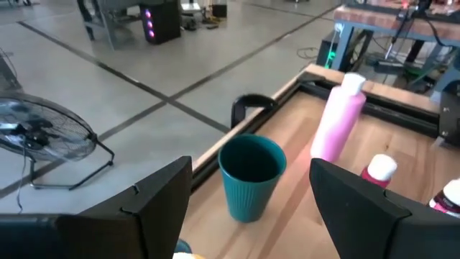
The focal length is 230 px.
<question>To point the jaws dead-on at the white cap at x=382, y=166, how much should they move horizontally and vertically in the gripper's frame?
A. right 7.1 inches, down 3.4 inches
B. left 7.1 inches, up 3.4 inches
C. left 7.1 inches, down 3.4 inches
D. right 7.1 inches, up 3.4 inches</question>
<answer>A. right 7.1 inches, down 3.4 inches</answer>
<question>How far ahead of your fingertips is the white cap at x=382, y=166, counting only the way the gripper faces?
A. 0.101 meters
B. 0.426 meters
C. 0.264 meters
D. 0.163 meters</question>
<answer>D. 0.163 meters</answer>
